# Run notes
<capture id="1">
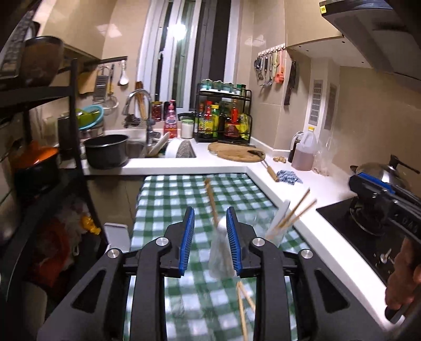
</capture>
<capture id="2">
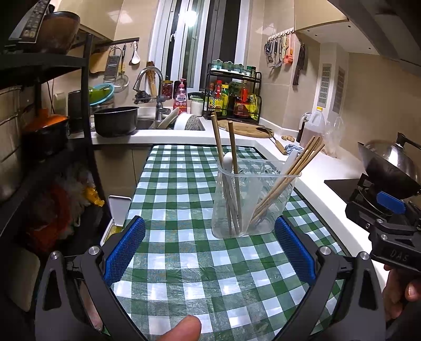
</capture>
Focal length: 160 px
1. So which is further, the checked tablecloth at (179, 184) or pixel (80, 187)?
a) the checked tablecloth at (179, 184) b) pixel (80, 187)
b
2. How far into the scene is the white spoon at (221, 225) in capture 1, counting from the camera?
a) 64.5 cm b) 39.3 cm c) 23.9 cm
c
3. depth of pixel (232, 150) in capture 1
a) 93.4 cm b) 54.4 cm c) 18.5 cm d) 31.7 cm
a
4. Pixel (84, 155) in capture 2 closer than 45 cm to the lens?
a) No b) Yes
a
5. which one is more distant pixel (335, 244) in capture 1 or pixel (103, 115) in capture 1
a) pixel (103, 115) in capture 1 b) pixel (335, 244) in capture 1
a
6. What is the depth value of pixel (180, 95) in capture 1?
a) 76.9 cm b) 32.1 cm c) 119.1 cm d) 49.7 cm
c
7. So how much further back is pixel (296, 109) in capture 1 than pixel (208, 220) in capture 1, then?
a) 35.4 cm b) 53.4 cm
a
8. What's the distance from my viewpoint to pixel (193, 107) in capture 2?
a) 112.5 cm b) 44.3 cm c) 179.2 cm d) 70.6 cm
a
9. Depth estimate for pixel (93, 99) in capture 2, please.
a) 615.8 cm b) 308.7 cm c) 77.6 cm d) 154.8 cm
c
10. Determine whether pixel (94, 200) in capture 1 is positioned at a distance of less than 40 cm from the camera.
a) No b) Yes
a
